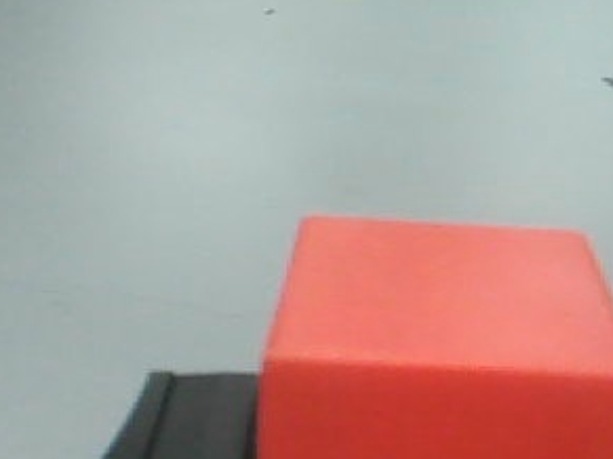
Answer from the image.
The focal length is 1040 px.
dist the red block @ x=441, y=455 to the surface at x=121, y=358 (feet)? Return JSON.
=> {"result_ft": 4.6}
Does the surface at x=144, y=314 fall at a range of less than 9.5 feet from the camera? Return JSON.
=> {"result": true}
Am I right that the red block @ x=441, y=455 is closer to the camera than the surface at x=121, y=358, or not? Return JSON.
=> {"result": true}
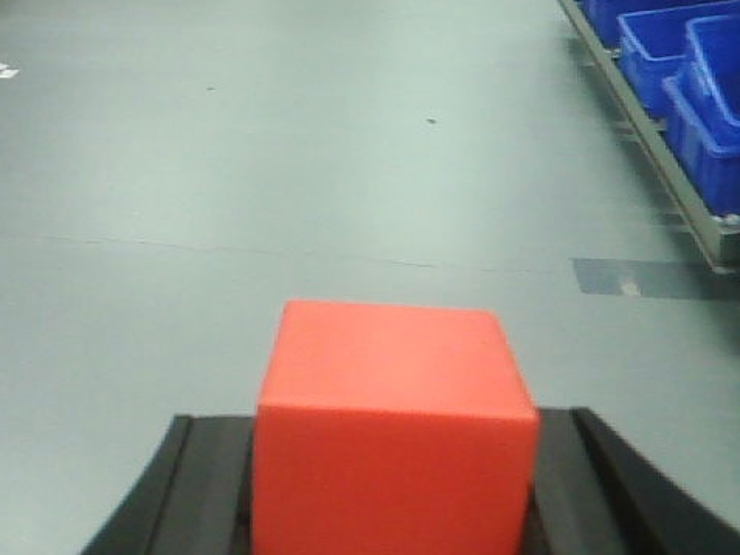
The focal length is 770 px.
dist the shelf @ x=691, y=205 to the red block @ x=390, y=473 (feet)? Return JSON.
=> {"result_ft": 5.5}
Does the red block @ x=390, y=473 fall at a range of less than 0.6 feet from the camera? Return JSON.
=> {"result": true}
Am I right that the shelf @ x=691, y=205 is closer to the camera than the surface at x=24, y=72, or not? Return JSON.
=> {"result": true}
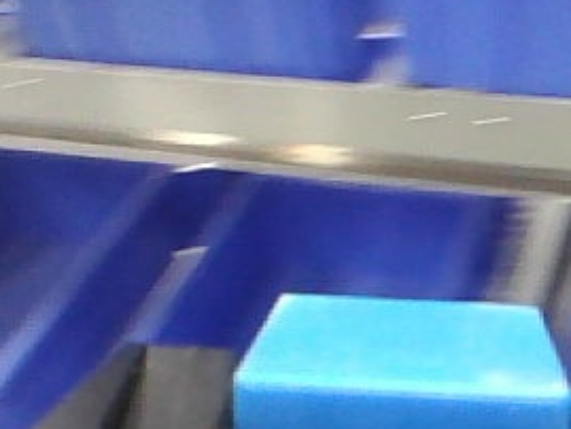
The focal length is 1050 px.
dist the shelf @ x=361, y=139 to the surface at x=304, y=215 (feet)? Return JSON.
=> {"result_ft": 1.8}
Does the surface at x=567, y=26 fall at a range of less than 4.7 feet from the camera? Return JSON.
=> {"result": true}
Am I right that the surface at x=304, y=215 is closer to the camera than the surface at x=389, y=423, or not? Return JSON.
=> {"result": false}
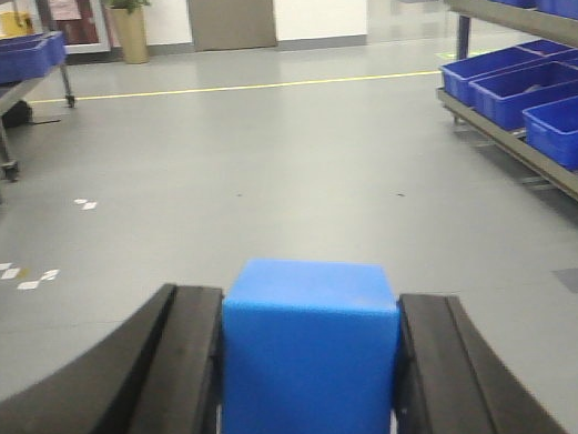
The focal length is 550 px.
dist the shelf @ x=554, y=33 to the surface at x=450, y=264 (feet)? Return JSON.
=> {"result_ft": 3.1}
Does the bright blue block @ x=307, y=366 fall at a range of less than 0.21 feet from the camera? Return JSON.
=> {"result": false}
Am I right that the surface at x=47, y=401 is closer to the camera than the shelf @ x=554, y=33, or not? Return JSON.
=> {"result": true}
